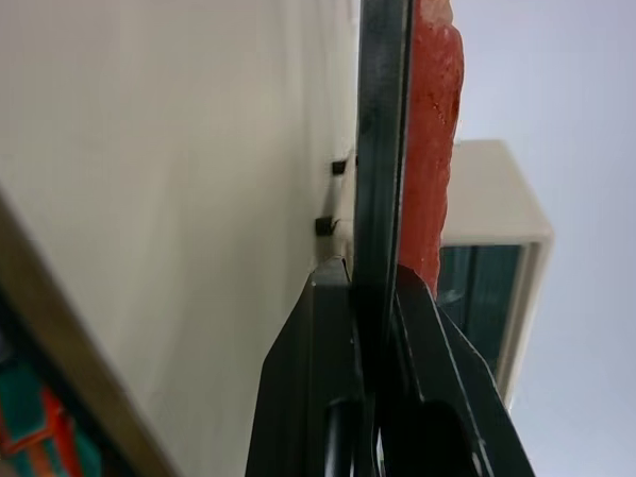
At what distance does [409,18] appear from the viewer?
58 millimetres

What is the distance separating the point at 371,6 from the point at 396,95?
0.043 ft

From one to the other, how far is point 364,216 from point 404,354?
2.1cm

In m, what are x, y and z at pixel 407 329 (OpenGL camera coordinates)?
(0.014, -0.014, -0.064)

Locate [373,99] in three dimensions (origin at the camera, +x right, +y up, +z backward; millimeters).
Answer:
(8, 20, -61)

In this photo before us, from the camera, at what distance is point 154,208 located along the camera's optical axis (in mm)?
129

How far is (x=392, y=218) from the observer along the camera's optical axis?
6.3 centimetres

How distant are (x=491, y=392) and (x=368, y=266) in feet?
0.083

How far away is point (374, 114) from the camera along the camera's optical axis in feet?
0.199

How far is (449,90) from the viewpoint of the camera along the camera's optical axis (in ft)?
0.303

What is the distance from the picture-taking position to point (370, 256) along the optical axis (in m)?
0.064

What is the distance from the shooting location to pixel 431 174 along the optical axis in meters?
0.097

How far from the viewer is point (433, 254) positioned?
0.104 meters

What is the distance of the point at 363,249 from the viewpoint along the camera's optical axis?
0.065 metres

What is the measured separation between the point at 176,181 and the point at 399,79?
3.92 inches

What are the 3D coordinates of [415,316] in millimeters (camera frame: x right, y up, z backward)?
(16, -12, -67)
